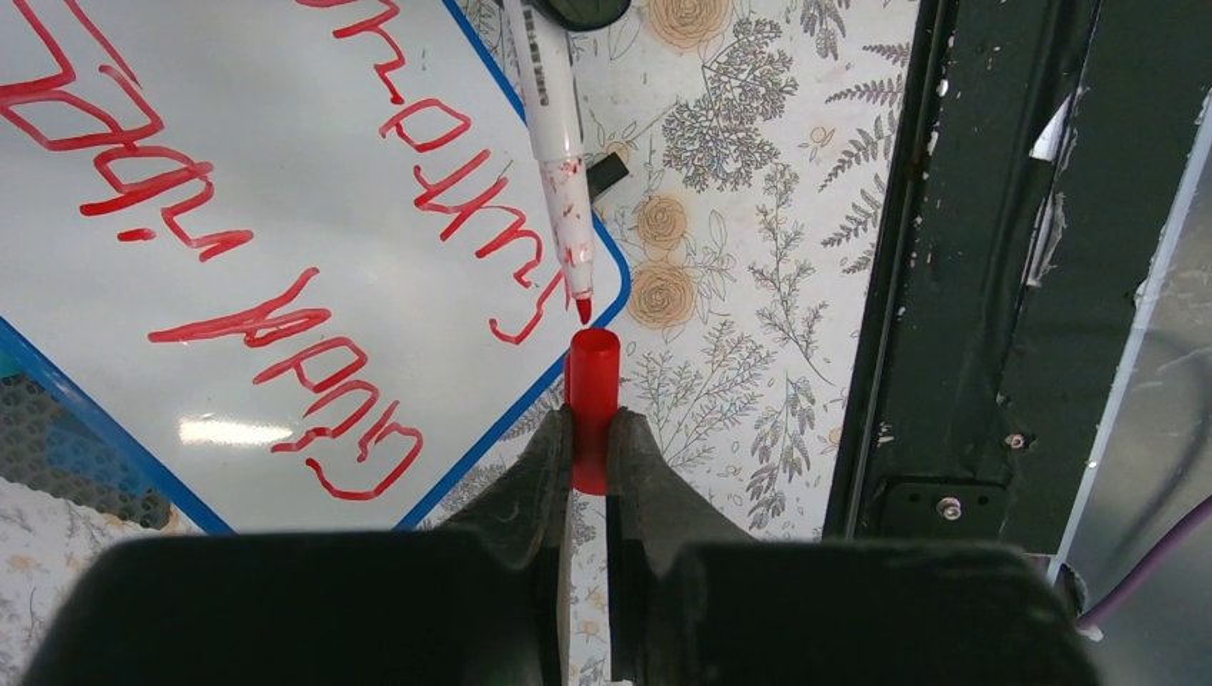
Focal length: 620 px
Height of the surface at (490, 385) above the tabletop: 0.101m
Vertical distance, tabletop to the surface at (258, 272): 0.138m
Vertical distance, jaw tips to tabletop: 0.206m
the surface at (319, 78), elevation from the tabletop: 0.090m
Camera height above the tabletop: 0.337m
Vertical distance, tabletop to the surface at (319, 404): 0.147m
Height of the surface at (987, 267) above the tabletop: 0.000m
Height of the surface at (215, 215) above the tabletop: 0.139m
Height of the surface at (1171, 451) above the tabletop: 0.000m
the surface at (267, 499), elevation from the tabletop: 0.172m
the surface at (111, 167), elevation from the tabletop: 0.152m
